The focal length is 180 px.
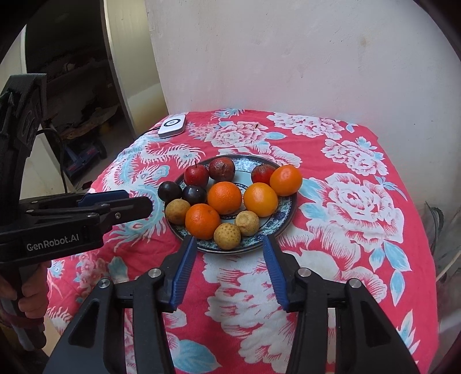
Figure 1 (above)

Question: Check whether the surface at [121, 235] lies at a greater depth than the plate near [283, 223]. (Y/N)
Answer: Y

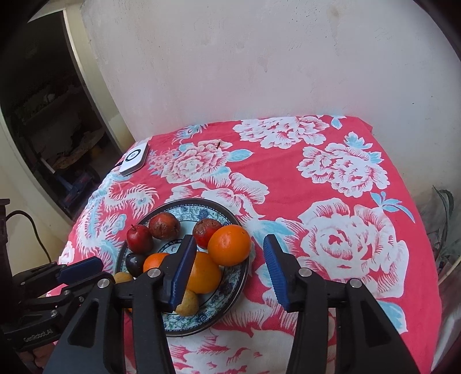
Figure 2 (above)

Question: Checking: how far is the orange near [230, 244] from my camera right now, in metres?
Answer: about 0.122 metres

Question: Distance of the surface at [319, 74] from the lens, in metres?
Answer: about 0.237 metres

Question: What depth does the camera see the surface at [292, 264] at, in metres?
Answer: about 0.086 metres

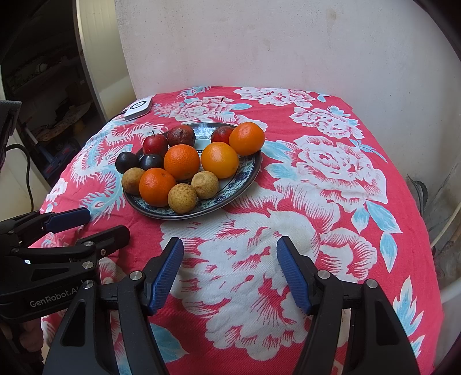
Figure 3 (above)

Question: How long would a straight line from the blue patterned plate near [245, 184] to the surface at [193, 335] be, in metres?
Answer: about 0.119 metres

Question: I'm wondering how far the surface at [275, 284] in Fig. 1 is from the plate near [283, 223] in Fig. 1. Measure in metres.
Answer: about 0.085 metres

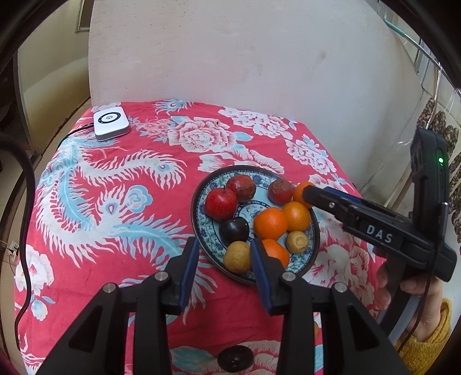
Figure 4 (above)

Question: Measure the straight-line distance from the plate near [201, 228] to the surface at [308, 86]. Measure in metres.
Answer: about 0.441 metres

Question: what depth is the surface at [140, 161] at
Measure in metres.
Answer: about 0.206 metres

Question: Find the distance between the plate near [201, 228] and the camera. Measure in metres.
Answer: about 0.161 metres

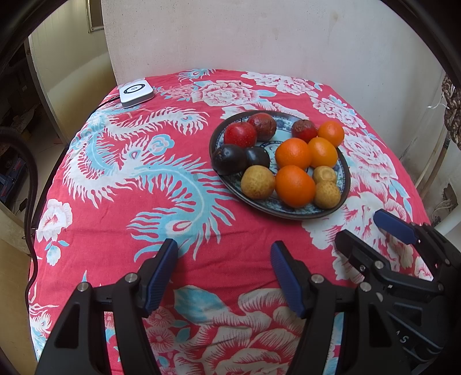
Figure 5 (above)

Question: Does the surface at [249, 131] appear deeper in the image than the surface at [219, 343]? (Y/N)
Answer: Y

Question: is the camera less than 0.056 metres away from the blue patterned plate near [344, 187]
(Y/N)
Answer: N

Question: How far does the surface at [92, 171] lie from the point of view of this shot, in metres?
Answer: about 0.160 metres

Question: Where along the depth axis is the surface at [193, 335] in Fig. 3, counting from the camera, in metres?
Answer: about 0.085 metres

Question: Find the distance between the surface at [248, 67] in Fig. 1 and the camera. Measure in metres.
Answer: about 0.331 metres

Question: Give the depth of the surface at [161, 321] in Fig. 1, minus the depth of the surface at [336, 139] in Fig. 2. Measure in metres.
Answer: -0.190 metres

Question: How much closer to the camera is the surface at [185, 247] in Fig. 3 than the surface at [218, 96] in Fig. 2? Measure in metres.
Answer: 0.187 metres

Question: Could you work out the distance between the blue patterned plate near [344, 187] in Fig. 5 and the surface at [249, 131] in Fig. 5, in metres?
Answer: about 0.106 metres

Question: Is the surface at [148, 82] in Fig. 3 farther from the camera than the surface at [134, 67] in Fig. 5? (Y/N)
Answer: Y

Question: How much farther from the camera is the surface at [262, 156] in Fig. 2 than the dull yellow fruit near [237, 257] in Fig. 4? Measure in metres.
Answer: 0.122 metres

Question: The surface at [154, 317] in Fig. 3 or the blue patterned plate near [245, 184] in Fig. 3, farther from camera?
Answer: the blue patterned plate near [245, 184] in Fig. 3

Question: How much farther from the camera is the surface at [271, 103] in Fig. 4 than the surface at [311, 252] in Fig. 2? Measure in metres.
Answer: 0.246 metres

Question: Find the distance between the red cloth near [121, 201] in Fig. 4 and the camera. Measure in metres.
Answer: about 0.166 metres

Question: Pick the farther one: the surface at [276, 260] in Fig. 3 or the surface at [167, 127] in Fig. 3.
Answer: the surface at [167, 127] in Fig. 3

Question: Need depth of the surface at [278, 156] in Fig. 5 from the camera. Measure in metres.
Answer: about 0.145 metres

